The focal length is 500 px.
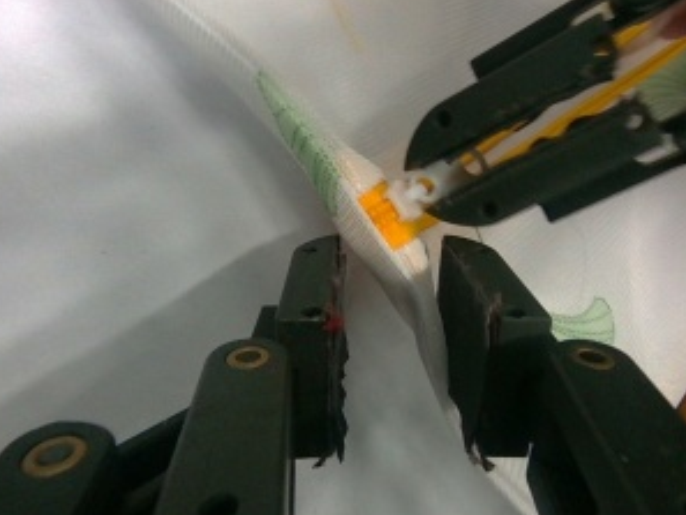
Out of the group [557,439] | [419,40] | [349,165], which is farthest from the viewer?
[419,40]

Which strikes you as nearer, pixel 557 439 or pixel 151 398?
pixel 557 439

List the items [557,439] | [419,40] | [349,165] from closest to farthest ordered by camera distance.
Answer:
[557,439], [349,165], [419,40]

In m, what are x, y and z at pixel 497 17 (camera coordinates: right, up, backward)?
(0.054, 0.084, -0.176)

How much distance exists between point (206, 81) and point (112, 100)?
0.074 ft

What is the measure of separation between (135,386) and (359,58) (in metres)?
0.11

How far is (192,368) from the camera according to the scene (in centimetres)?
11.4

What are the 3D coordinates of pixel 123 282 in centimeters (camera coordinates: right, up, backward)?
(-4.9, -0.6, -11.1)

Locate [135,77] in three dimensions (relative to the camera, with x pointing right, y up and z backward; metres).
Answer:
(-0.050, 0.044, -0.122)

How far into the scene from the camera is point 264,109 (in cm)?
12.2

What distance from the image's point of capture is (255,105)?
124 millimetres

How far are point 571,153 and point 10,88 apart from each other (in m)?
0.12

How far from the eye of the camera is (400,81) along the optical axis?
15.4cm

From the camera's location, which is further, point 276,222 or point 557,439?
point 276,222

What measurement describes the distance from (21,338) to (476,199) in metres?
0.10

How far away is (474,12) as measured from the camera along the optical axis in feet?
0.56

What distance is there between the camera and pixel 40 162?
110 mm

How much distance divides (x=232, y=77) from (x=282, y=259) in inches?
1.81

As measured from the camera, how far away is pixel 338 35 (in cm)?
14.7

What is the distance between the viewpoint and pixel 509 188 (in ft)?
0.35

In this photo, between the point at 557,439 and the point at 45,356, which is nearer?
the point at 557,439

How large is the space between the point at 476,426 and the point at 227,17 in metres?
0.12

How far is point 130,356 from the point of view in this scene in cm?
10.9
